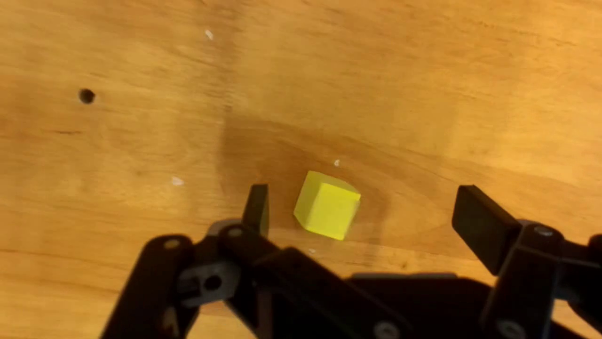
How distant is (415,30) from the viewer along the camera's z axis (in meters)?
0.23

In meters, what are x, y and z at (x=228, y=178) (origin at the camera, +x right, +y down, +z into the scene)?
(-0.052, 0.005, 0.240)

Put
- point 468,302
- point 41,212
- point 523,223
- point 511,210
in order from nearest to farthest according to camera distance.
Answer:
point 468,302 < point 523,223 < point 41,212 < point 511,210

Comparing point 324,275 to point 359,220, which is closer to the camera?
point 324,275

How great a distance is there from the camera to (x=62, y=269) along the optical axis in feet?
0.79

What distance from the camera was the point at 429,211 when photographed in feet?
0.86

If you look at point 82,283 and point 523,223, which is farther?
point 82,283

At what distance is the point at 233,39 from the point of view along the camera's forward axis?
8.74 inches

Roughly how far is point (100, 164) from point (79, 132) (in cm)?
2.4

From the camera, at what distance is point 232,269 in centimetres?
11.2

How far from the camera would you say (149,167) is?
232mm

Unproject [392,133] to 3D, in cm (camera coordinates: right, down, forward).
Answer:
(6.3, -2.7, 24.6)

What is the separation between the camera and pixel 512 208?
26.8 centimetres

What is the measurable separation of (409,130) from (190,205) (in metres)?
0.16

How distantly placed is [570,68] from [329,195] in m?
0.20

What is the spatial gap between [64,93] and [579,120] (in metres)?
0.36

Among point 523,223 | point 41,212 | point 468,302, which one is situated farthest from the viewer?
point 41,212

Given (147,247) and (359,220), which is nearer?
(147,247)

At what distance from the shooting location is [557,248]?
108 mm

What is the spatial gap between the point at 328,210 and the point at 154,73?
14.2cm

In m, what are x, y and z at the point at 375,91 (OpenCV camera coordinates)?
(0.050, -0.055, 0.239)

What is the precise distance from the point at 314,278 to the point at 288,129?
0.16 metres

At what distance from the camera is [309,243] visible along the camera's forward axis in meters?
0.26
